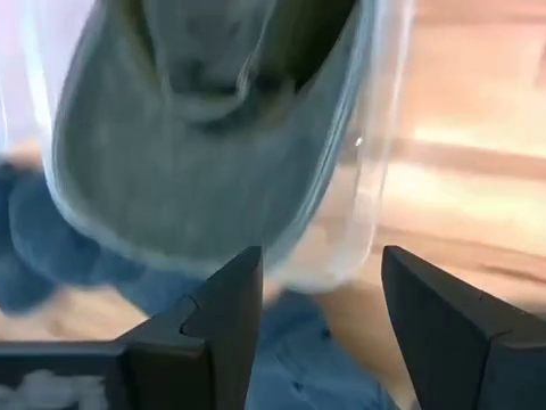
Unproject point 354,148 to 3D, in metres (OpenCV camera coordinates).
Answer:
(0.064, -0.044, 0.288)

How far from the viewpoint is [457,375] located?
6.7cm

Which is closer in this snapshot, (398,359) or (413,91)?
(413,91)

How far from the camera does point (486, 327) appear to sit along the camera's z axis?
6.0 centimetres

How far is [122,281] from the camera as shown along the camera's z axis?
14.85 inches

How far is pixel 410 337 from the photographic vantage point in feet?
0.285

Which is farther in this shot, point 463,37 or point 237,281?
point 463,37

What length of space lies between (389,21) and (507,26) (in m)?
0.075

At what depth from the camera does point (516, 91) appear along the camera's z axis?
9.17 inches

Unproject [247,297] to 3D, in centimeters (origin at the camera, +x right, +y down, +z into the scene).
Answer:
(-0.5, 2.0, 8.1)

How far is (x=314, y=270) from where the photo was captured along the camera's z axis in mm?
334

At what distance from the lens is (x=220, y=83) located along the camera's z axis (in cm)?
26.5

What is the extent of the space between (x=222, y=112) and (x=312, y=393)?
23.3cm

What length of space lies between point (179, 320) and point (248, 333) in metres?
0.024

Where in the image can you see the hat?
[206, 125]

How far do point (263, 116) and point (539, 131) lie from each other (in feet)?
0.611

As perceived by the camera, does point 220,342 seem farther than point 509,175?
No

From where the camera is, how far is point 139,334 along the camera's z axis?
0.062 meters
